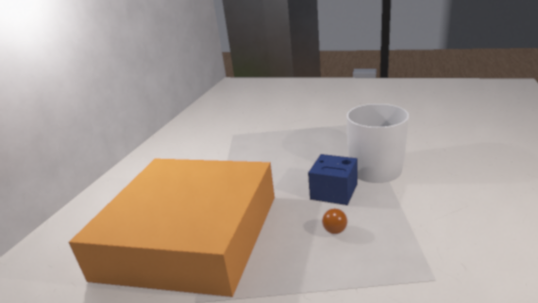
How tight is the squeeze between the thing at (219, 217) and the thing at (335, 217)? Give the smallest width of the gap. 0.106 m
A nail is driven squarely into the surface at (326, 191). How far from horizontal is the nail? 0°
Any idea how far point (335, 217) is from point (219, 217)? 0.184 m
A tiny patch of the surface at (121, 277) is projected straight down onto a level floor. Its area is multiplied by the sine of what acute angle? 0°
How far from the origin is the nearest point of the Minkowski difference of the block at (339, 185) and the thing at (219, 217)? 0.068 m
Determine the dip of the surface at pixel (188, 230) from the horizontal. 0°
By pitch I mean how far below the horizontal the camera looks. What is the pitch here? 27°
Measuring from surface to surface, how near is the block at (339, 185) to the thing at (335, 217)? 0.055 m
